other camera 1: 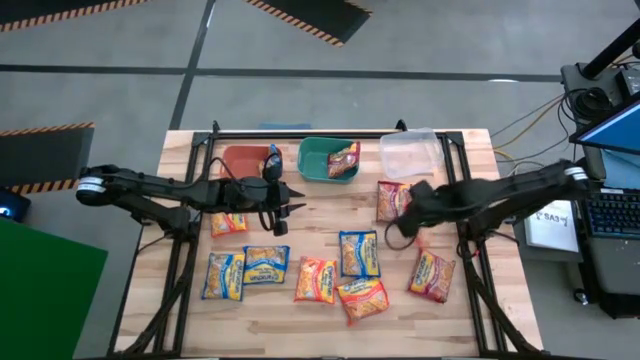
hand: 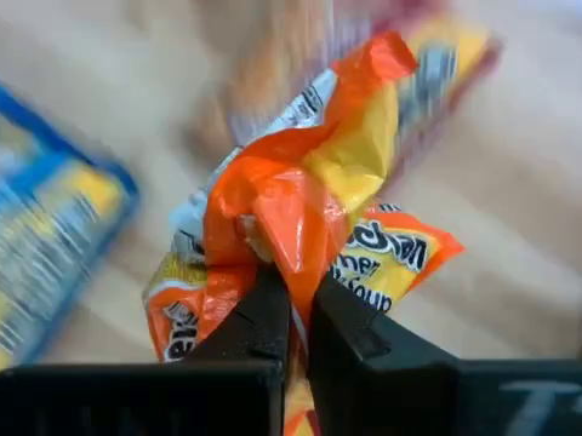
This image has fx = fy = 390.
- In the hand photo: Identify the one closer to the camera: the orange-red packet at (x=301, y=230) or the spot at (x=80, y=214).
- The orange-red packet at (x=301, y=230)
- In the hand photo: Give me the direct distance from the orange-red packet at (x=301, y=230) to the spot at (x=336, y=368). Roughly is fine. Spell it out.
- Three centimetres
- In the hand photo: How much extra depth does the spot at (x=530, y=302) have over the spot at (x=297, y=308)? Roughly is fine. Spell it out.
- Fifteen centimetres
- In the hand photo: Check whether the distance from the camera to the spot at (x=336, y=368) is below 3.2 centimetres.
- No
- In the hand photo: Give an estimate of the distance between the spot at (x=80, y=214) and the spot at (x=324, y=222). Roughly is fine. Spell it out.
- Seventeen centimetres
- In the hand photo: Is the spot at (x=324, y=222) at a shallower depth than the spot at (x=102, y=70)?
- Yes
